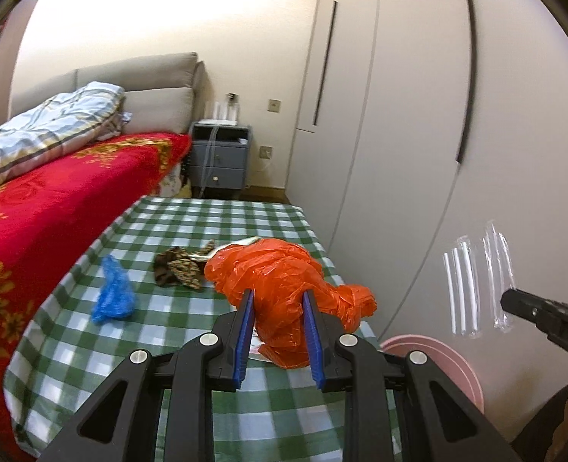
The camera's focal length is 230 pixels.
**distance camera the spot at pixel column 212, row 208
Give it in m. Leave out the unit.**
0.614

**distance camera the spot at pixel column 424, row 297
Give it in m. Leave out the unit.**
0.430

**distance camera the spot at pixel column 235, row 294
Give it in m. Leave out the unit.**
0.124

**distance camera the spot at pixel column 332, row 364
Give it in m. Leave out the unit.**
0.068

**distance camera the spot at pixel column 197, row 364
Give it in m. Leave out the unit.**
0.061

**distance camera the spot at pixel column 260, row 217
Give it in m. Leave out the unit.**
0.602

